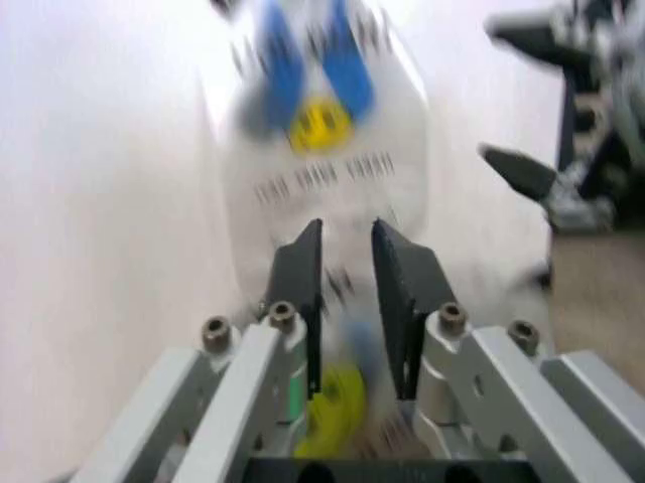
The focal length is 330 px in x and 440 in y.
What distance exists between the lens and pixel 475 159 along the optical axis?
600 millimetres

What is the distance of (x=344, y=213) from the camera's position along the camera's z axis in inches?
20.26

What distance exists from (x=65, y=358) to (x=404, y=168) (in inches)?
20.74

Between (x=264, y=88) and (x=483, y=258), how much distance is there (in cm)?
49.7

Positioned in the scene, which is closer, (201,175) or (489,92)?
(201,175)

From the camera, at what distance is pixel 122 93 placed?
0.401 meters

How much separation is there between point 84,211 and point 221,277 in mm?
186

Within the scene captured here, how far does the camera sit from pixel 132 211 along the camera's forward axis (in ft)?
1.432

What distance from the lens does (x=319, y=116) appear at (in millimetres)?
485

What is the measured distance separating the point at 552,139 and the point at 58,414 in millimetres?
927

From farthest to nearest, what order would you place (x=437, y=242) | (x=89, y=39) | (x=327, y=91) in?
(x=437, y=242)
(x=327, y=91)
(x=89, y=39)

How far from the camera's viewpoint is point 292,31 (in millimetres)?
439

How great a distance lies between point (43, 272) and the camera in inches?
16.49

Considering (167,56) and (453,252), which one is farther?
(453,252)

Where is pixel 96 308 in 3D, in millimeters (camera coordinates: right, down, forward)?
(-311, 65, 450)

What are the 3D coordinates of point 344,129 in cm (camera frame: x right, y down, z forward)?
(3.5, -13.1, 49.2)

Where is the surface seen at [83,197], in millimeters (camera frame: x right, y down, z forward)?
(-304, -46, 414)

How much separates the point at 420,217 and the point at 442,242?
0.135 meters

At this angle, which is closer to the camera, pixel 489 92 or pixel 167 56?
pixel 167 56

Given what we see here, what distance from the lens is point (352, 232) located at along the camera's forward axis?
20.42 inches

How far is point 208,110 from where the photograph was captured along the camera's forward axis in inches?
17.20

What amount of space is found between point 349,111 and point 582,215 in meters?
0.328

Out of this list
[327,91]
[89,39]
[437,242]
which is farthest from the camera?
[437,242]
